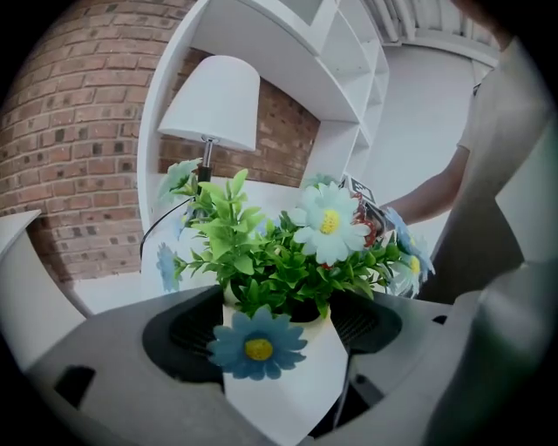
By how much does the camera's distance to pixel <246, 165> exceed its distance to pixel <327, 335>?
43.7cm
What's the distance to pixel <176, 157> from the camera position?
37.8cm
need distance pixel <246, 165> to pixel <184, 232>
44.3cm
Camera-to-pixel <188, 253> range?
20.9cm
How far away does pixel <308, 117> sit from the point where this was shot?
64.7cm
How much distance separates the camera from pixel <242, 116>?
19.6cm
In this photo, does pixel <184, 232> lie less than 55cm from the point the shot was taken from? Write 1 for yes and 0 for no.
1
